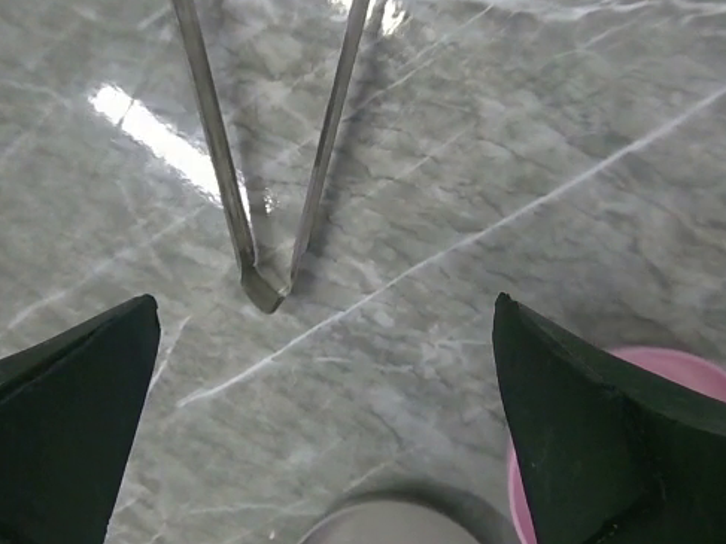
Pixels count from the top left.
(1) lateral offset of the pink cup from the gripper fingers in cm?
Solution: That's 14.7 cm to the right.
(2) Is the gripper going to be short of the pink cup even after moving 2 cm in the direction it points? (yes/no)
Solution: Yes
